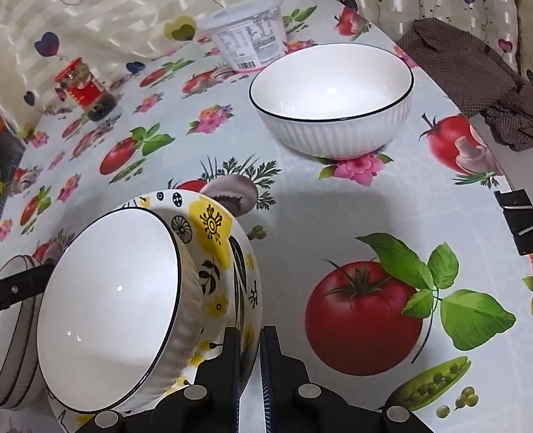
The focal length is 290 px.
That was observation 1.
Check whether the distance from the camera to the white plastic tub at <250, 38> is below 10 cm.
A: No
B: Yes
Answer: A
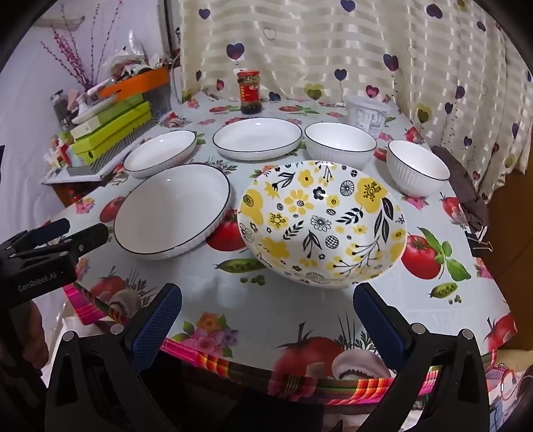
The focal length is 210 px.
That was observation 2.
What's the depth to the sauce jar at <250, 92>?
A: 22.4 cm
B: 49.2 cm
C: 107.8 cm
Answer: B
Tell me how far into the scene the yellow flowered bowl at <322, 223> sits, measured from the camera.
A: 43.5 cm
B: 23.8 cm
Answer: B
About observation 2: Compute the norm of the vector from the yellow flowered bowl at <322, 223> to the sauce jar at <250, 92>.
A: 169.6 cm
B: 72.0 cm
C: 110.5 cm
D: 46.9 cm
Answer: D
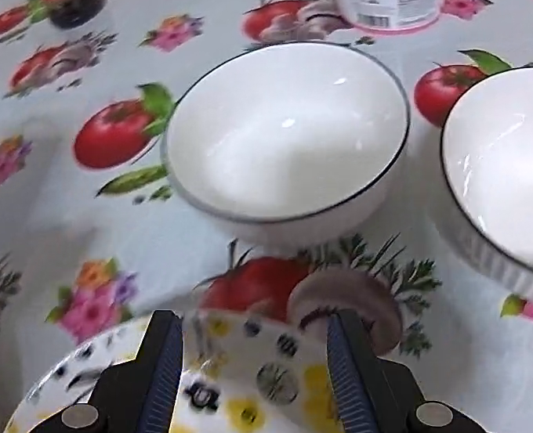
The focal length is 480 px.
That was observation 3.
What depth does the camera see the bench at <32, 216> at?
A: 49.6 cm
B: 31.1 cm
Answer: B
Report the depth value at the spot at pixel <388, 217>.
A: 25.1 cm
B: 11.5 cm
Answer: A
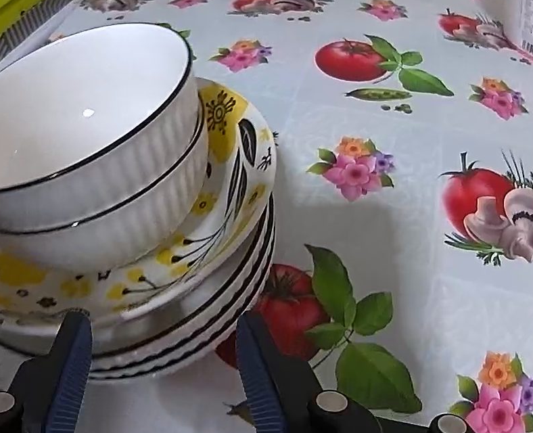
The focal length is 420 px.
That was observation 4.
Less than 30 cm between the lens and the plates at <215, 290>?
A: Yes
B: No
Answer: A
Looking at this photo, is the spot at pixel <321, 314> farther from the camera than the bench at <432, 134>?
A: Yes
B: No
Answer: B
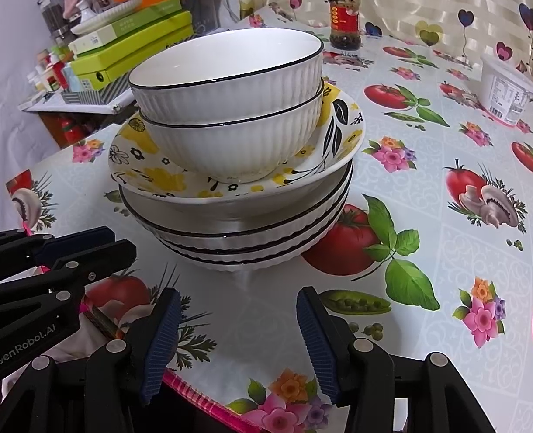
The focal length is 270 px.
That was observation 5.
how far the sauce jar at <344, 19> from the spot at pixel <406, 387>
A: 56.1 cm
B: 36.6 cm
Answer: A
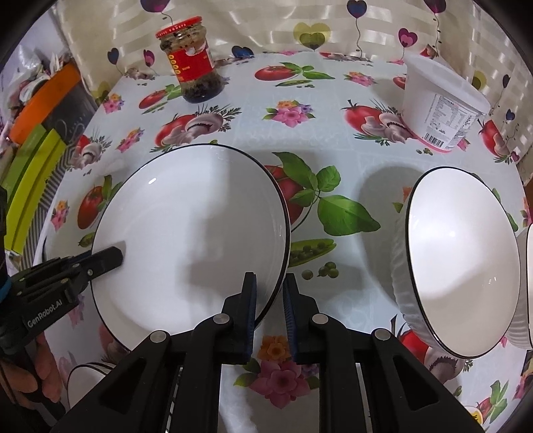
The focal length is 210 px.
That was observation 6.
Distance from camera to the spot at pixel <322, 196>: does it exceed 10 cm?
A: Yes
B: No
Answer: A
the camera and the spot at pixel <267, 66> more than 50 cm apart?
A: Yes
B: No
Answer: B
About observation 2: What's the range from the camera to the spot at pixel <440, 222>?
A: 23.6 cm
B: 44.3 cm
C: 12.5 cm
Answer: A
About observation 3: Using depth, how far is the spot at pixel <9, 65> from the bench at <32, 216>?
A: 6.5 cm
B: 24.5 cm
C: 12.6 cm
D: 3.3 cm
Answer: B
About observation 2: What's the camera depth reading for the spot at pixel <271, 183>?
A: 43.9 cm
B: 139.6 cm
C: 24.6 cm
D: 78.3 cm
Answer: C
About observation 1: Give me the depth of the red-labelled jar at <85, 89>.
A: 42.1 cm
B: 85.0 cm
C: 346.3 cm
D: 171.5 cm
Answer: A
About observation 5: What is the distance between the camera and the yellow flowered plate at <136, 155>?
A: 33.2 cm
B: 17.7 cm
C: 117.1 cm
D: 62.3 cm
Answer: B
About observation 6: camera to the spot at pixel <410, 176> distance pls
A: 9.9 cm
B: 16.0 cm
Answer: B
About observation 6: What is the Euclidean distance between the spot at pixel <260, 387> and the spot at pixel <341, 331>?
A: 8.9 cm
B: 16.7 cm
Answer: A
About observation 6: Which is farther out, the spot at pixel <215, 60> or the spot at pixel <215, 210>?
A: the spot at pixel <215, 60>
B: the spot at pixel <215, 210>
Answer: A
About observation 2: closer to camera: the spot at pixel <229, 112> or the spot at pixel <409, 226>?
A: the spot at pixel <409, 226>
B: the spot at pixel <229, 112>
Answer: A
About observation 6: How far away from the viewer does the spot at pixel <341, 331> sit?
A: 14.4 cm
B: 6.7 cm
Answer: B
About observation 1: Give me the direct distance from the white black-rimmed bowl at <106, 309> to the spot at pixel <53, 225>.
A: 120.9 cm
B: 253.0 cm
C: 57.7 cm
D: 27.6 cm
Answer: D
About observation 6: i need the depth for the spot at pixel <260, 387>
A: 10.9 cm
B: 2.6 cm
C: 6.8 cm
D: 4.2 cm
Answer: A
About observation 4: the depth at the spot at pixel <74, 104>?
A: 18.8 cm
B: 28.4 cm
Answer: A
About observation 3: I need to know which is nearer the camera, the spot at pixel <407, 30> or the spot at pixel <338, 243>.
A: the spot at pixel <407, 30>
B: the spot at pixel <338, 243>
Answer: B
